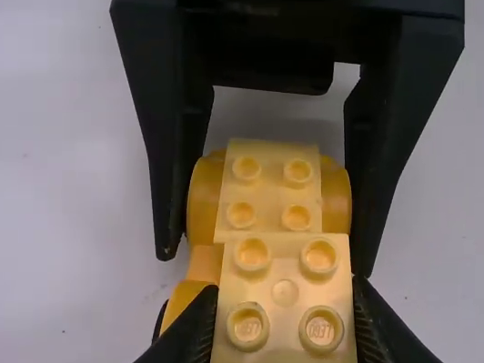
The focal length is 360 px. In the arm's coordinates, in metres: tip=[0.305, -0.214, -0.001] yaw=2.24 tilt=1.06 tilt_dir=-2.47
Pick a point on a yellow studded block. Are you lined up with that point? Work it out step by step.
Yellow studded block: pixel (286, 288)
Spot straight below the gripper: (275, 302)
Offset right in the image ≈ 0.003 m
Offset up in the image ≈ 0.000 m
Image right, in the arm's axes = (cos(yaw), sin(yaw)) = (cos(2.24), sin(2.24)) = (-0.620, 0.784)
Image up, in the arm's axes = (-sin(yaw), cos(yaw)) = (-0.784, -0.620)
Move = offset right * image right + offset up * image up = 0.003 * (-0.620, 0.784) + 0.000 * (-0.784, -0.620) = (-0.002, 0.002) m
Goal = tip + move = (0.305, -0.214) + (-0.002, 0.002) = (0.303, -0.212) m
Distance to move = sqrt((-0.002)^2 + 0.002^2) = 0.003 m
Lined up (within 0.02 m)? 0.003 < 0.02, so yes
